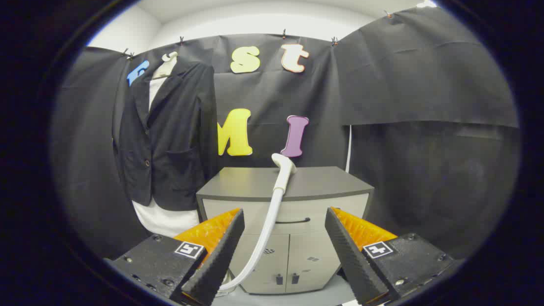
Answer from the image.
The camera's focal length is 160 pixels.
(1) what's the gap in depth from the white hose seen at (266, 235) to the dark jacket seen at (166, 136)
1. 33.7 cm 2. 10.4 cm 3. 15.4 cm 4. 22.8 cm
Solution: 3
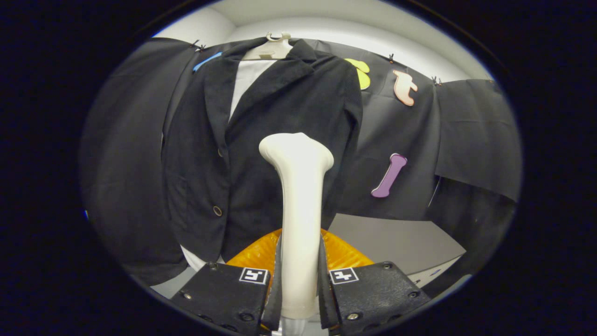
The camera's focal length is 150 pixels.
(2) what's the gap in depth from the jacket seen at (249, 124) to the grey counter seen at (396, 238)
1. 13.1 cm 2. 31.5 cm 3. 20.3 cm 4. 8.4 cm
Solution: 4
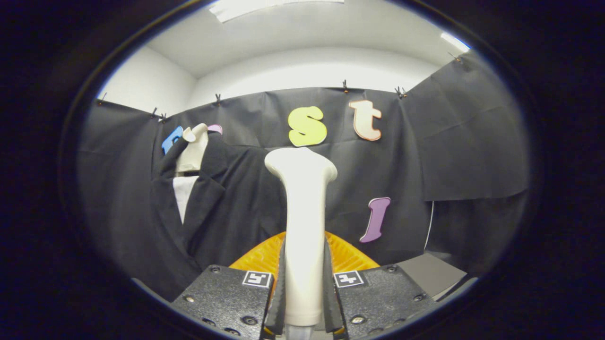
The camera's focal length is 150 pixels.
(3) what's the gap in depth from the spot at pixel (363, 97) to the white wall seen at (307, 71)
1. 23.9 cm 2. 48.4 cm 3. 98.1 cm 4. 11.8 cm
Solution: 4
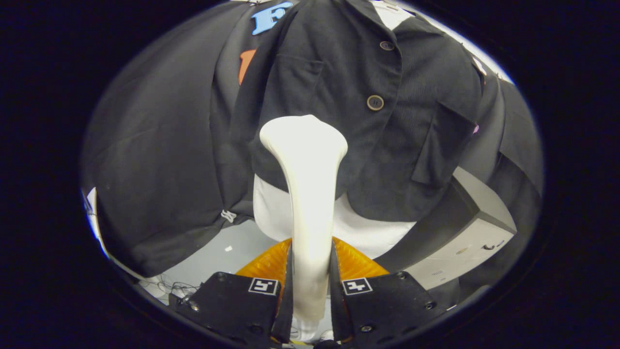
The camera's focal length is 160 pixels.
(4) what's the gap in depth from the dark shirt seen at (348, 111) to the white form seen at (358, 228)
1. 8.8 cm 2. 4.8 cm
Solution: 1
